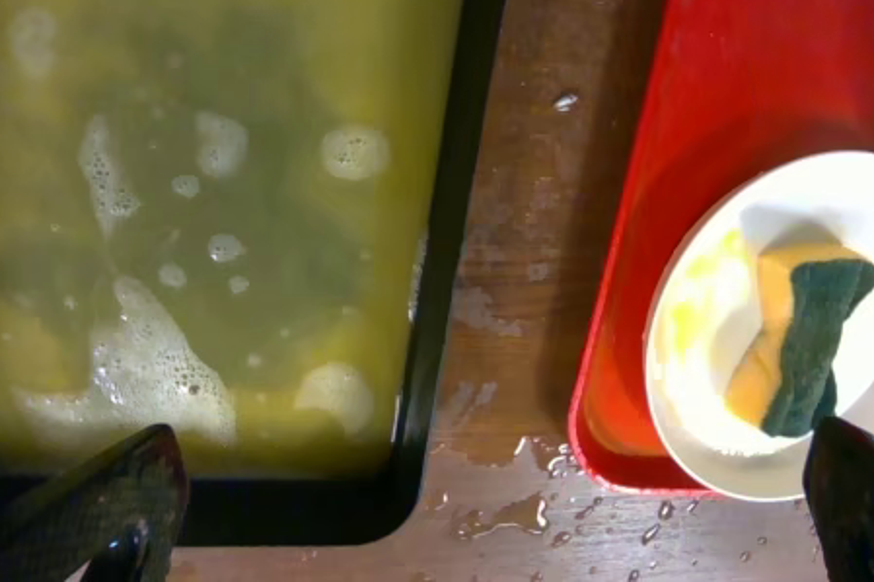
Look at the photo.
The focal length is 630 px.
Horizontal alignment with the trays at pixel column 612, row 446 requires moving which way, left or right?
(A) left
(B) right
B

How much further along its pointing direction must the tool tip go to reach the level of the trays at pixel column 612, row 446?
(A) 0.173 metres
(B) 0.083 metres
A

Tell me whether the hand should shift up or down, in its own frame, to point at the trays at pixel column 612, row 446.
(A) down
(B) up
A

